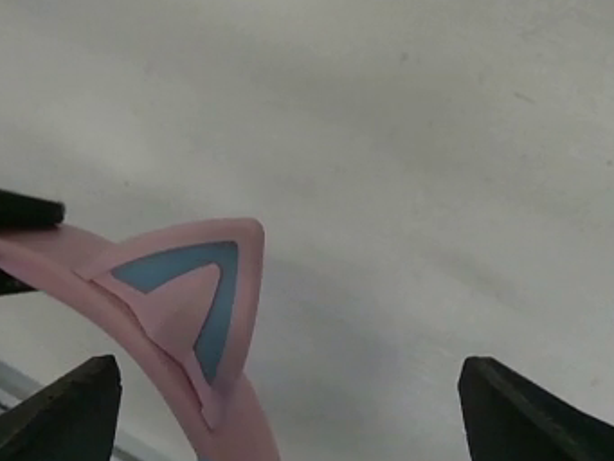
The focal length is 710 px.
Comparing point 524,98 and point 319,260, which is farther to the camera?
point 319,260

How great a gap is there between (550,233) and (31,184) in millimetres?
301

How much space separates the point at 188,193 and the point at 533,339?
20.4 centimetres

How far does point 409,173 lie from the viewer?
37.0 cm

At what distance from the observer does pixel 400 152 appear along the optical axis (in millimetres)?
370

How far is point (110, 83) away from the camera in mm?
411

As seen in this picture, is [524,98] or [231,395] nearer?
[231,395]

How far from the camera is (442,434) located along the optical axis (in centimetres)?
37.9

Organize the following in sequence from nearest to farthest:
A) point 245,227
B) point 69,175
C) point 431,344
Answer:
point 245,227 → point 431,344 → point 69,175

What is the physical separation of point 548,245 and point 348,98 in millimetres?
127

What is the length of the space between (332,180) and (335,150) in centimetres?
1.6

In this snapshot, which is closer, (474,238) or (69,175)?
(474,238)

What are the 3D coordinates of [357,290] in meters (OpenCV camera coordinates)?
(0.027, 0.033, 0.384)

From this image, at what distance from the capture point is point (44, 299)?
0.437 metres

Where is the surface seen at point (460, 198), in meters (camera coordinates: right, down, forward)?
(0.078, -0.016, 0.365)

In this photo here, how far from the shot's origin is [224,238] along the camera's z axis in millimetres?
164

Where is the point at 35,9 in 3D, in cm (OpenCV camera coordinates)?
(-16.1, -13.1, 41.9)

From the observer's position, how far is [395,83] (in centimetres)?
36.8

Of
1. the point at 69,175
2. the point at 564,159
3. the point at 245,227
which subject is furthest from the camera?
the point at 69,175

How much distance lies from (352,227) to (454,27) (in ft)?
0.374

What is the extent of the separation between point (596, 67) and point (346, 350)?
0.628ft

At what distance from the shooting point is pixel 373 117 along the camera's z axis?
0.372 m

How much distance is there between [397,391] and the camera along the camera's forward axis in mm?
384
